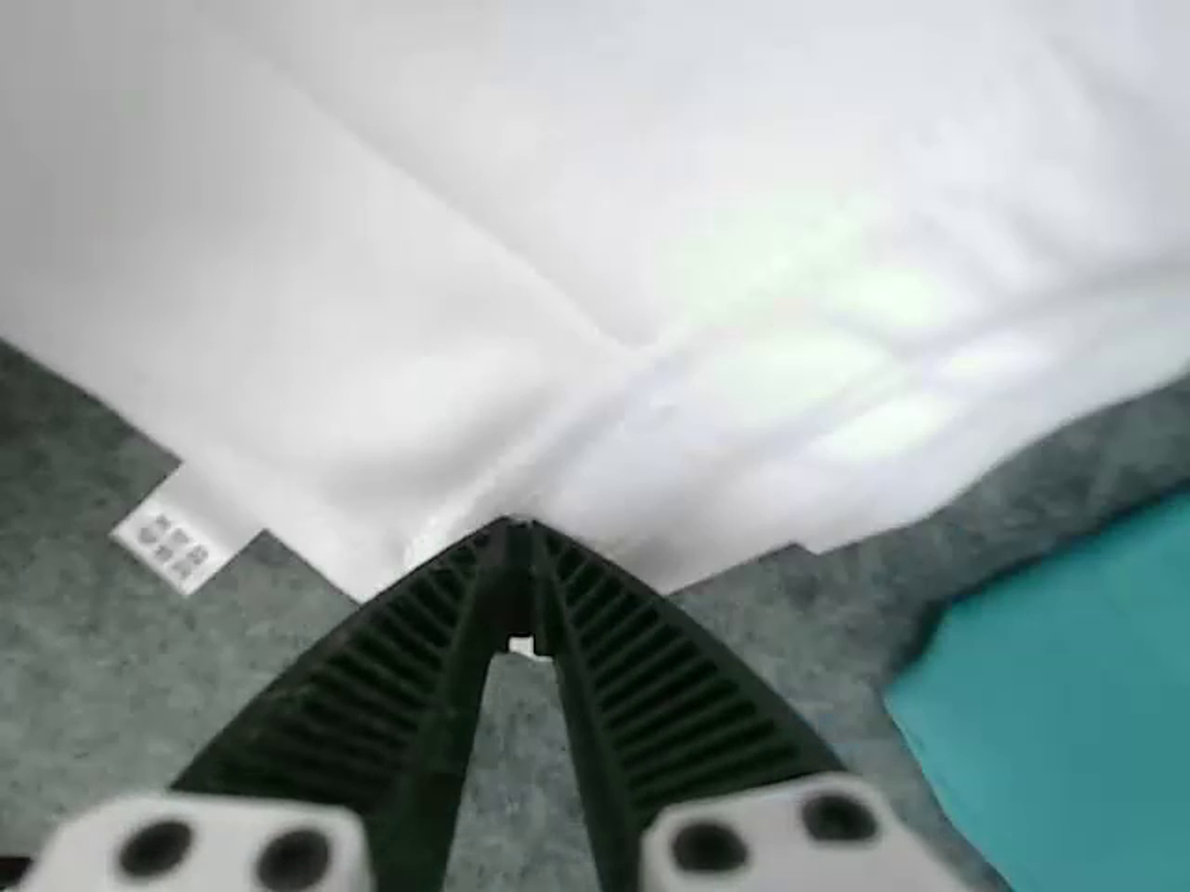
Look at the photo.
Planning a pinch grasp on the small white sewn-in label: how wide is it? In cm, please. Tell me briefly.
The small white sewn-in label: about 1.8 cm.
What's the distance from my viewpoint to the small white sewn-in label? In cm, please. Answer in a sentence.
The depth is 15.5 cm.
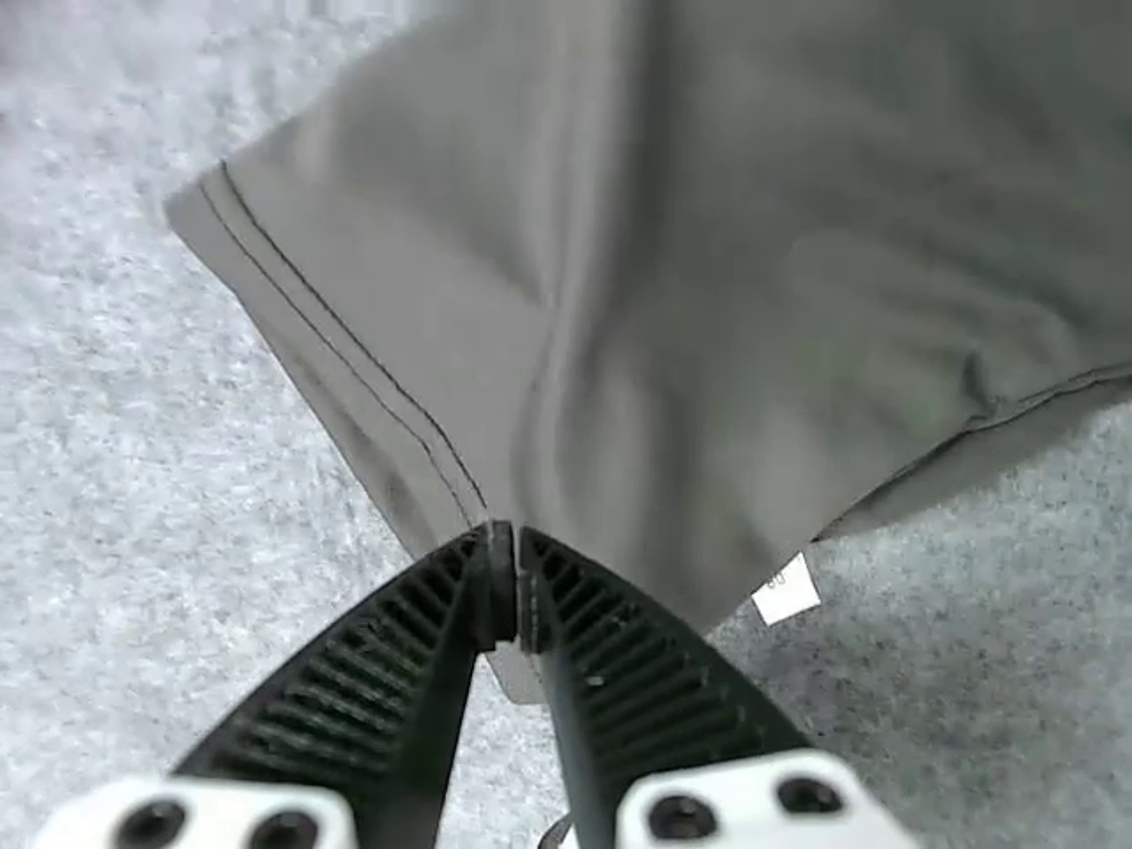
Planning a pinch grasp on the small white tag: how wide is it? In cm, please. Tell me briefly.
The small white tag: about 1.6 cm.
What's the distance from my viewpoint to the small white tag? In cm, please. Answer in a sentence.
The depth is 21.7 cm.
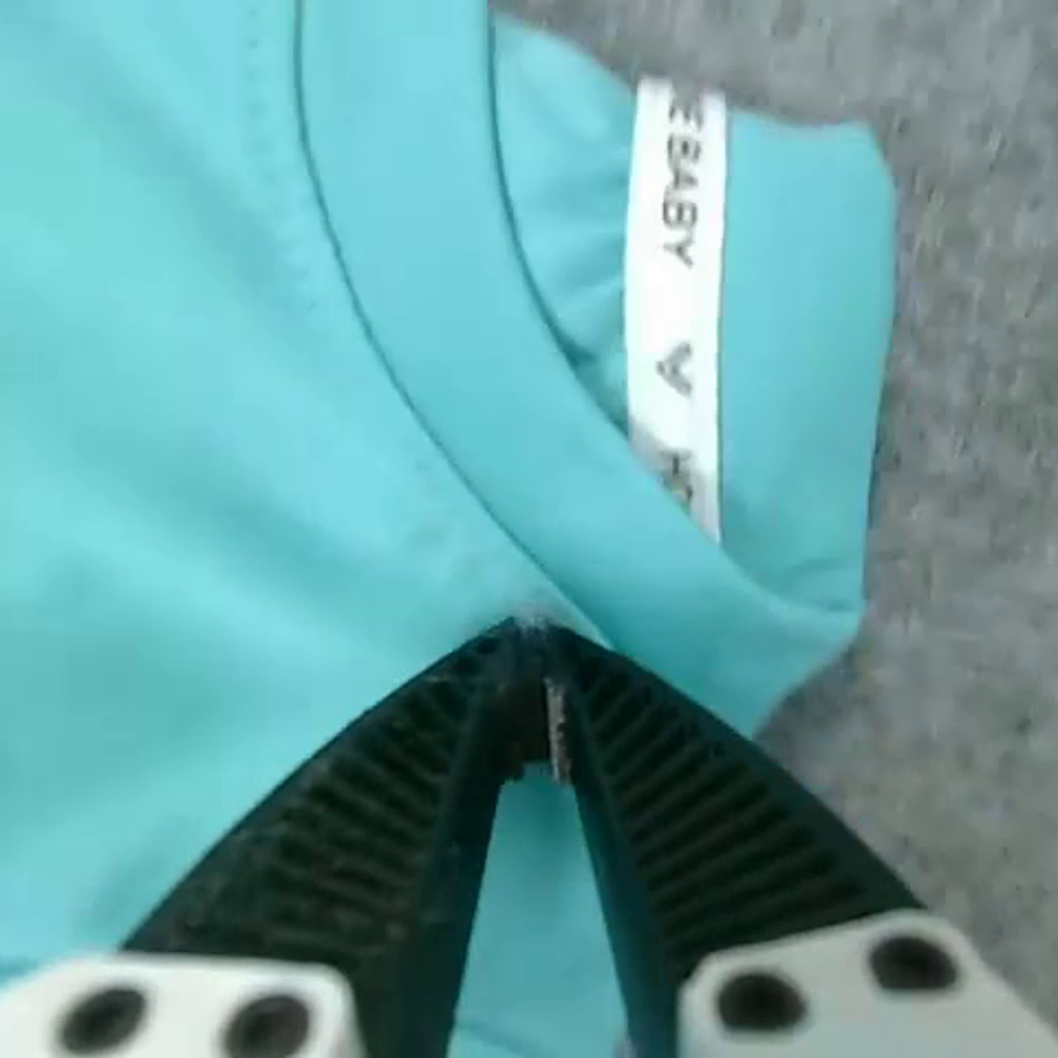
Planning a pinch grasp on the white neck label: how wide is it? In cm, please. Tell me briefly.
The white neck label: about 1.3 cm.
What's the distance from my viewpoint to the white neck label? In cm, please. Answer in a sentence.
The depth is 13.7 cm.
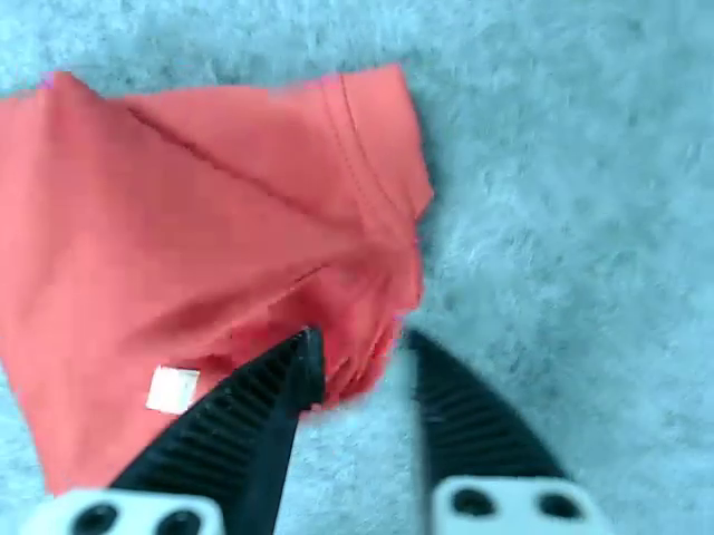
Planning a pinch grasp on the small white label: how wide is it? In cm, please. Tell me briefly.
The small white label: about 1.6 cm.
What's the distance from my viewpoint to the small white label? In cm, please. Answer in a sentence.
The depth is 17.2 cm.
